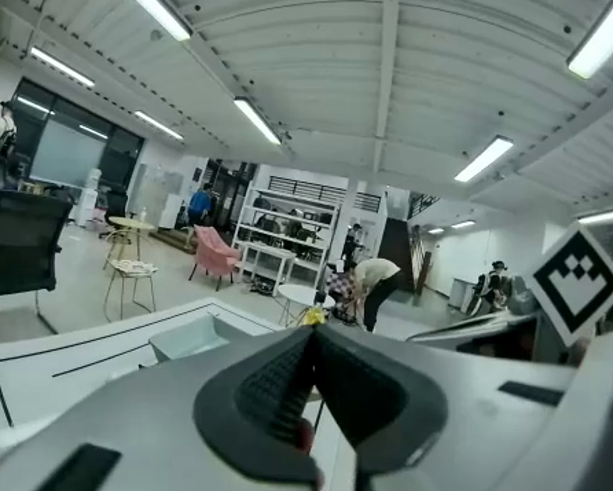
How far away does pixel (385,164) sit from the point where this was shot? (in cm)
361.4cm
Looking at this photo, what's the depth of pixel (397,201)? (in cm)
453.6cm
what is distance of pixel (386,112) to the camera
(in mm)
1971mm
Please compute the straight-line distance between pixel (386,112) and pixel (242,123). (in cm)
263.2cm
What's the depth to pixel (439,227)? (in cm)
457.9cm
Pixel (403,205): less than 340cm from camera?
no
